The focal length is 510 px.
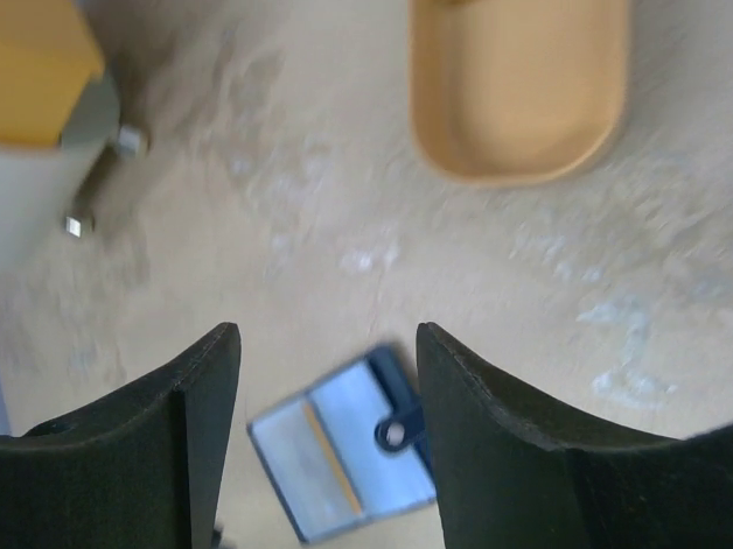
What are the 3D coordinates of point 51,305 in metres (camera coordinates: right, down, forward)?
(-0.369, 0.037, 0.567)

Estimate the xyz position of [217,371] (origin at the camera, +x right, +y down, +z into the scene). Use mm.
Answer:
(-34, 22, 114)

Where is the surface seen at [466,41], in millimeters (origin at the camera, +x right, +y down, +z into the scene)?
(57, -135, 297)

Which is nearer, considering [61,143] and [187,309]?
[61,143]

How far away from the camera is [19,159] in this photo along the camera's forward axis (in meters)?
0.335

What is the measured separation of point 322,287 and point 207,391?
259 mm

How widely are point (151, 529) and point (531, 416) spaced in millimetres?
61

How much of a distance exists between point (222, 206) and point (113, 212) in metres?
0.155

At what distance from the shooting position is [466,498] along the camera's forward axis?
95 millimetres

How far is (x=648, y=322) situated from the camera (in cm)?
26.2

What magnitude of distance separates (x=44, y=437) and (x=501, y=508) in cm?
6.5

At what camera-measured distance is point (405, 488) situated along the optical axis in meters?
0.327

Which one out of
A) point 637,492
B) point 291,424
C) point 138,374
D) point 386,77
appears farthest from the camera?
point 138,374

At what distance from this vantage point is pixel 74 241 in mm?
530

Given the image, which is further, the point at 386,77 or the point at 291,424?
the point at 291,424

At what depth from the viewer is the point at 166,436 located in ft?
0.263

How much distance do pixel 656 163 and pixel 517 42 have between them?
0.320ft

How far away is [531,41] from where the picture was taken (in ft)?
0.915

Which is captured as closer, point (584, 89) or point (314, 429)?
point (584, 89)

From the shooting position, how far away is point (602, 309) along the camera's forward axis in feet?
0.892

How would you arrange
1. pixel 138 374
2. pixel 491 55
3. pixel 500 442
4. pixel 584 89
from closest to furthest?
pixel 500 442 < pixel 584 89 < pixel 491 55 < pixel 138 374

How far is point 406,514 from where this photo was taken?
1.126 feet

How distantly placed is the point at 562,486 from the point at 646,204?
24.0 cm
